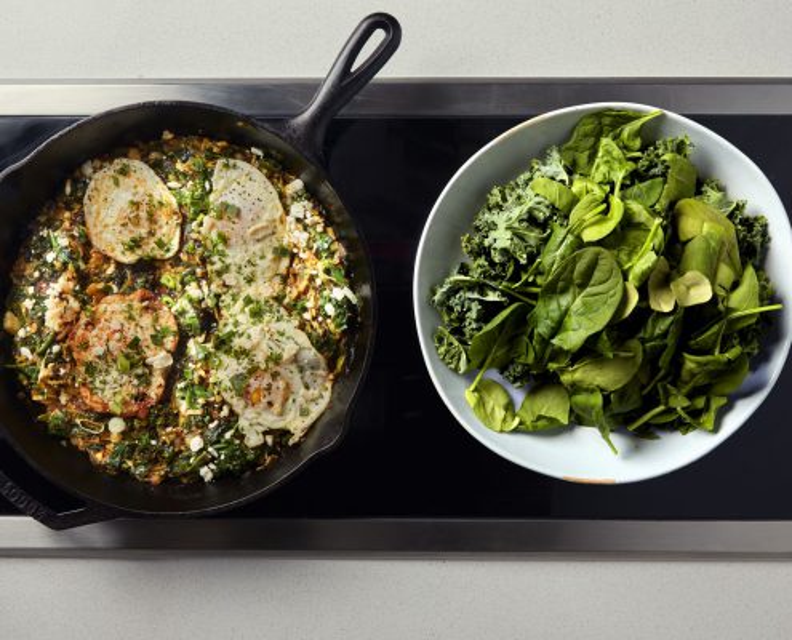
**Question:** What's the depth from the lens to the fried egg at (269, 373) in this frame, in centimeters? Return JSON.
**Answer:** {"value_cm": 92.3}

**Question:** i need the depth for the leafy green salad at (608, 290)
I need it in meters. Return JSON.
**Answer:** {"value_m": 0.797}

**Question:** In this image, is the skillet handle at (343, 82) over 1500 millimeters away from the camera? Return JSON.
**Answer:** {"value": false}

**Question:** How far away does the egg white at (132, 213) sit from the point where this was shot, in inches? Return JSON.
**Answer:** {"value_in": 36.7}

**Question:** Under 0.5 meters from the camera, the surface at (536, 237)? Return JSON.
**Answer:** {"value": false}

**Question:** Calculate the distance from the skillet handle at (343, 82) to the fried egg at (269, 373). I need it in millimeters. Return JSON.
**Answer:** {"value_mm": 215}

